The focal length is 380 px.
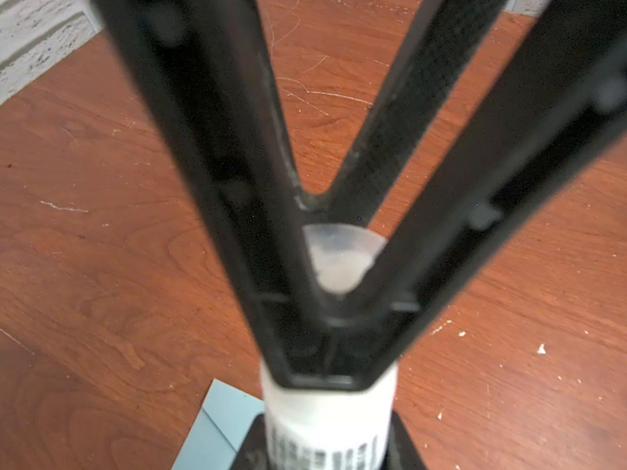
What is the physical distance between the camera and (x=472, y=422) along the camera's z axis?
257mm

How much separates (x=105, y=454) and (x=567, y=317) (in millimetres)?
338

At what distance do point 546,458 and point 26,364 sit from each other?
365 millimetres

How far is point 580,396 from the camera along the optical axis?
261 millimetres

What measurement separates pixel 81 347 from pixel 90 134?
0.226 m

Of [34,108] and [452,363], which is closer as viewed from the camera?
[452,363]

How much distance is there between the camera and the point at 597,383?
0.264 metres

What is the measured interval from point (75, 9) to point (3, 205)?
0.977 ft

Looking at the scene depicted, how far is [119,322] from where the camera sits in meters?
0.309

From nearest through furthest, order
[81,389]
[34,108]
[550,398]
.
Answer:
1. [550,398]
2. [81,389]
3. [34,108]

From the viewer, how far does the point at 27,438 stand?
10.70 inches

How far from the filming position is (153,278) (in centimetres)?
32.6

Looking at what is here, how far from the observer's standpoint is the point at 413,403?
0.869 feet

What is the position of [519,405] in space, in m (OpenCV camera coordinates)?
(0.140, 0.107, 0.261)

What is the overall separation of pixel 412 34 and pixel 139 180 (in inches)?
14.38

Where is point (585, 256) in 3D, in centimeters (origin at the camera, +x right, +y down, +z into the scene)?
(22.9, 1.6, 31.2)

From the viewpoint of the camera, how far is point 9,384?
0.291 m

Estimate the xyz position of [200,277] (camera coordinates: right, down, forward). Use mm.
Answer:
(-92, 32, 323)

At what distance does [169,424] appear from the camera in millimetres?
269

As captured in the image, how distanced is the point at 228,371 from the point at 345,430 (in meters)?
0.235

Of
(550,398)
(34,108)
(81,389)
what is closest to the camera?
(550,398)
